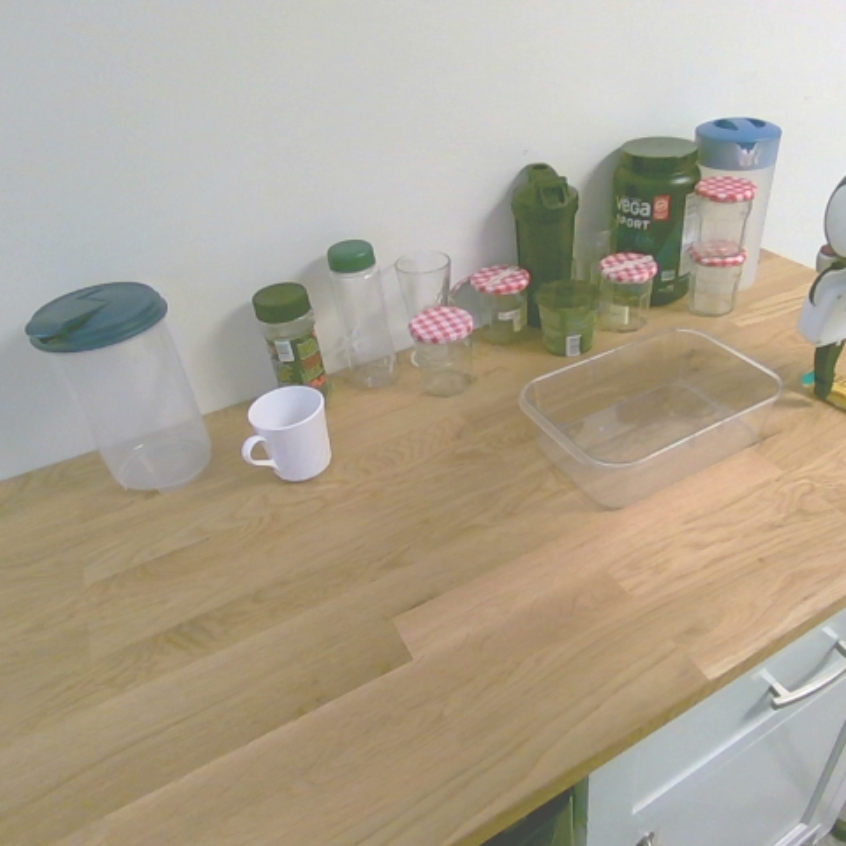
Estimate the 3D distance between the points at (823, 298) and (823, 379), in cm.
13.3
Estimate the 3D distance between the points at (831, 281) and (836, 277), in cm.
0.7
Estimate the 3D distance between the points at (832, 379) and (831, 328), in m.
0.093
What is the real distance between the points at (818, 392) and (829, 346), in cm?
8.3
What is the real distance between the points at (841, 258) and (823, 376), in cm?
23.6
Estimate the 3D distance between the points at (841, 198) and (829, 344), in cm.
22.0
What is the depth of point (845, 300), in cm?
72.4
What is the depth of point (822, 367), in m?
0.811
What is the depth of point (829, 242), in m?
0.623
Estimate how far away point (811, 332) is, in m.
0.745
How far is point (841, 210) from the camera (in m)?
0.597
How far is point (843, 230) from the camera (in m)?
0.597
